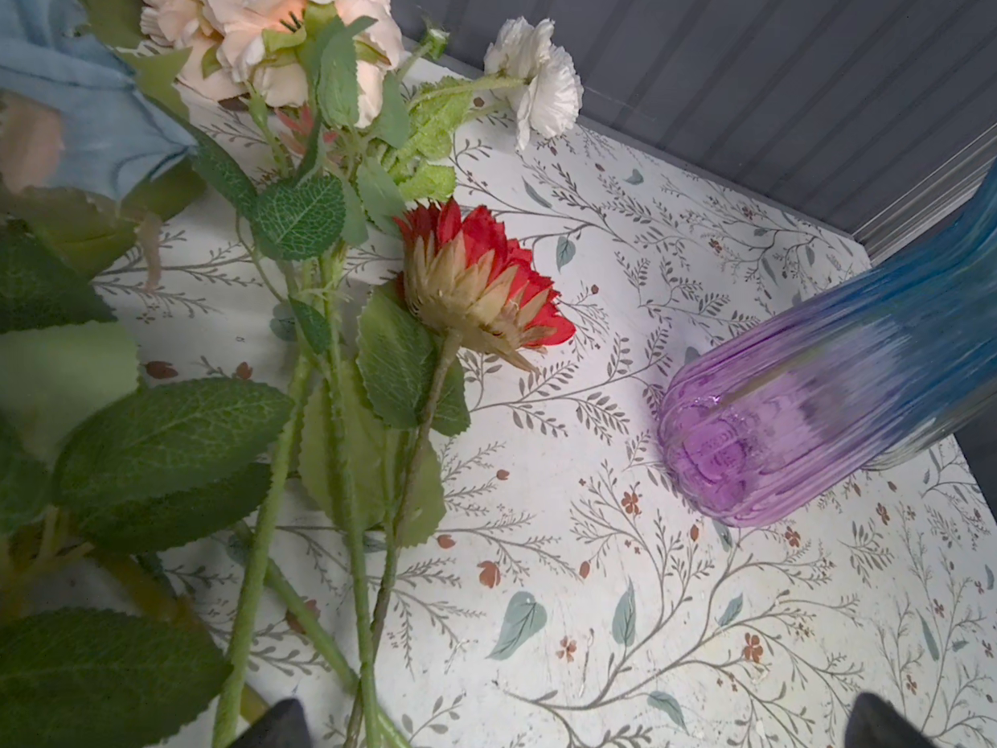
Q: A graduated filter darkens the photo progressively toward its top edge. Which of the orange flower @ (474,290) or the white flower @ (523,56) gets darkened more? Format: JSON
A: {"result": "the white flower"}
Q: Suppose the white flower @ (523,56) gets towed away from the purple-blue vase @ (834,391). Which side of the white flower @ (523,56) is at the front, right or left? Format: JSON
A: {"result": "left"}
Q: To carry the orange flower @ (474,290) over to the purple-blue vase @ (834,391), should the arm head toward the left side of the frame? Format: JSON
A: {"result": "no"}
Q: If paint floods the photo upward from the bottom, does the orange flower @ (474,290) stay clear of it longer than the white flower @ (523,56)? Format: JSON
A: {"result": "no"}
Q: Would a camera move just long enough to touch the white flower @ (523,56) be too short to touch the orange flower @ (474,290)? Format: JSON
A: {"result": "no"}
